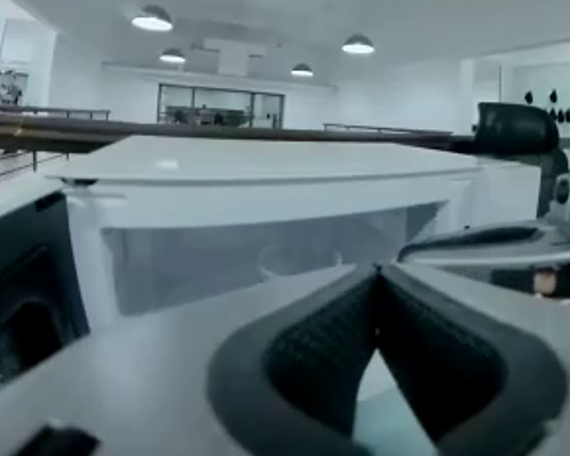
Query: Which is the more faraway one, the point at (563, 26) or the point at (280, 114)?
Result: The point at (280, 114).
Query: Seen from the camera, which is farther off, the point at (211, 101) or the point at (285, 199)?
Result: The point at (211, 101).
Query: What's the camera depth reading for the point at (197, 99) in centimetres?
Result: 717 centimetres.
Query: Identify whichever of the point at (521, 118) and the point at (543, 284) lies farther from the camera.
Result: The point at (521, 118).
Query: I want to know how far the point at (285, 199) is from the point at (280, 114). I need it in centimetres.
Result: 763 centimetres.
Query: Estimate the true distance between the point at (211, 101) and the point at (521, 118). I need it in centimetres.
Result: 751 centimetres.
